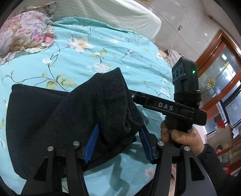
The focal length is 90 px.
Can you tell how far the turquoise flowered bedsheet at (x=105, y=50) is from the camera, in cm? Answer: 33.7 cm
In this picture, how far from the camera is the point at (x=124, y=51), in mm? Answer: 375 mm
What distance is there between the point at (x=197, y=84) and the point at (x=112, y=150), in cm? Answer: 17.4 cm
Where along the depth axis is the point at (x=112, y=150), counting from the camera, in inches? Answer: 5.4 in
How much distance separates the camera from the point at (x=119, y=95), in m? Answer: 0.124 m
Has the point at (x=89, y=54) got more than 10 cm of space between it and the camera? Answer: Yes
